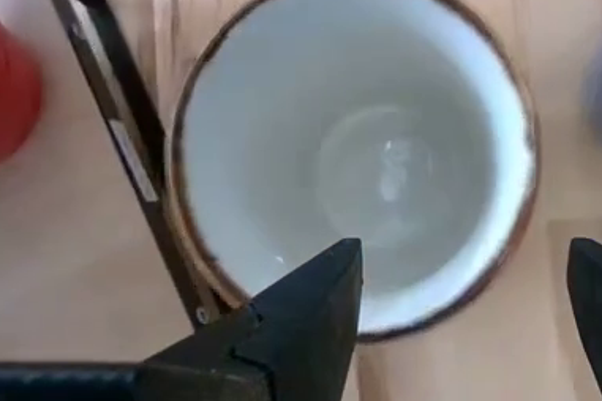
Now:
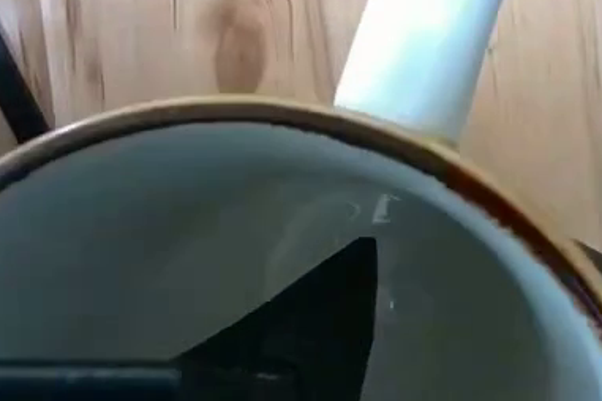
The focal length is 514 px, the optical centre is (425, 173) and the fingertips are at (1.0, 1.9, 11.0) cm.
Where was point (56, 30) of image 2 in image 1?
[163, 36]
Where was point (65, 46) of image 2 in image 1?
[169, 45]
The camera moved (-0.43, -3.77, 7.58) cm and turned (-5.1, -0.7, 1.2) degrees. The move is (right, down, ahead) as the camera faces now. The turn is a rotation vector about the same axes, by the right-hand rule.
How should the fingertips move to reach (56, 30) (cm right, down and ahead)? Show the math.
Match in image 1: (163, 36)
Lens distortion: small
Corrected for the turn = (163, 36) rotated by (5.1, 0.7, -1.2) degrees = (160, -8)
Disparity in x = 160 - 56 = 104 px
Pixels from centre = 160 - 425 = -265 px
Depth = (focal length * move right - pixels from centre * move ahead) / disparity = (514 * (-0.43) - (-265) * 7.58) / 104 = (-221.02 - (-2008.7)) / 104 = 1787.68 / 104 = 17.2 cm
Right of the camera ≈ -12.6 cm
Down from the camera ≈ -4.8 cm
Offset = (right, down, depth) - fingertips = (-12.6, -4.8, 17.2) - (1.0, 1.9, 11.0) = (-13.6, -6.7, 6.2) cm
Between the fingers? no
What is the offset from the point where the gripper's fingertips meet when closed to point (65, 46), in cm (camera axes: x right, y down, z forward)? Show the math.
Match in image 1: (169, 45)
Lens distortion: small
Corrected for the turn = (169, 45) rotated by (5.1, 0.7, -1.2) degrees = (167, 2)
Disparity in x = 167 - 65 = 102 px
Pixels from centre = 167 - 425 = -258 px
Depth = (focal length * move right - pixels from centre * move ahead) / disparity = (514 * (-0.43) - (-258) * 7.58) / 102 = (-221.02 - (-1955.64)) / 102 = 1734.62 / 102 = 17.0 cm
Right of the camera ≈ -12.1 cm
Down from the camera ≈ -4.3 cm
Offset = (right, down, depth) - fingertips = (-12.1, -4.3, 17.0) - (1.0, 1.9, 11.0) = (-13.1, -6.2, 6.0) cm
Between the fingers? no
